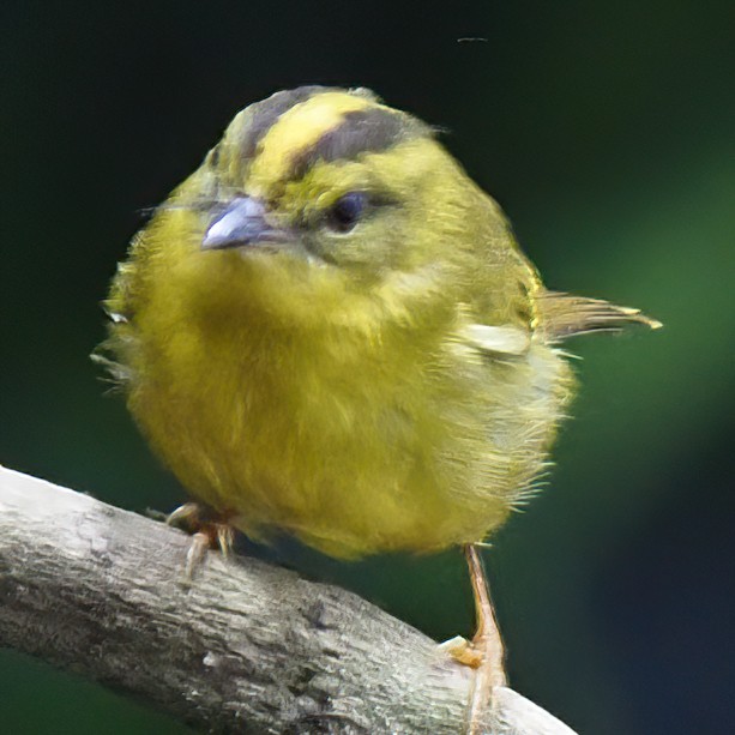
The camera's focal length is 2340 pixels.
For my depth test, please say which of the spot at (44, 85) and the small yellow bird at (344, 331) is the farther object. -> The spot at (44, 85).
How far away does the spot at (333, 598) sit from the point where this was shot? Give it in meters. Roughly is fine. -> 0.32 meters.
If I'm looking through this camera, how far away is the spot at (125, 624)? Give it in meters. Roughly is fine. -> 0.31 meters.
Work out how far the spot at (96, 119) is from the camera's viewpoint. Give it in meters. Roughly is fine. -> 0.35 meters.
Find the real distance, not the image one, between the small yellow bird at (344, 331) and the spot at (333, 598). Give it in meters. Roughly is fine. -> 0.05 meters.
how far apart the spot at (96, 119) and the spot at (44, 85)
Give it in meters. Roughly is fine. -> 0.01 meters.
